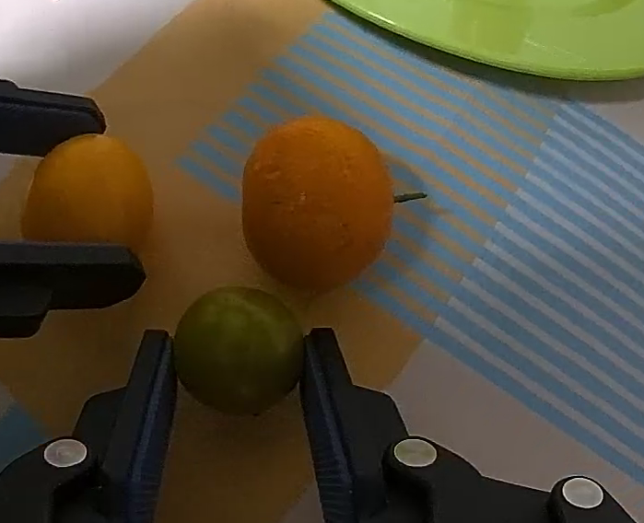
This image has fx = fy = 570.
- Checking: how far is the yellow-orange fruit at pixel (91, 197) from my camera right now?
- 4.7 inches
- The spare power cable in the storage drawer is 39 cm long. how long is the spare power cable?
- The spare power cable is 39 cm long.
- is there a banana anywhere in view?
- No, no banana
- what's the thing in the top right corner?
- A bright green plate or dish
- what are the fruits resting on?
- They're on a cloth with a striped pattern.
- Give an estimate of the distance between the yellow-orange fruit at pixel (91, 197) and point (351, 136).
- 2.4 inches
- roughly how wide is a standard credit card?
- A standard credit card is about 8.6 cm wide.
